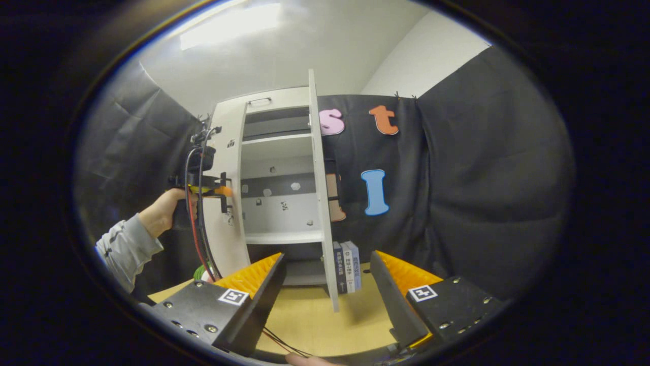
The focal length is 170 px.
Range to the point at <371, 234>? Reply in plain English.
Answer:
From the viewpoint of this photo, the point at <371, 234> is 35.5 in away.
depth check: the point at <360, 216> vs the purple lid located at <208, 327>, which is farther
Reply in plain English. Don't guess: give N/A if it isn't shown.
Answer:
N/A
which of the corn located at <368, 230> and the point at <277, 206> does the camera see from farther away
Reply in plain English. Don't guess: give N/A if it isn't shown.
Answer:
N/A
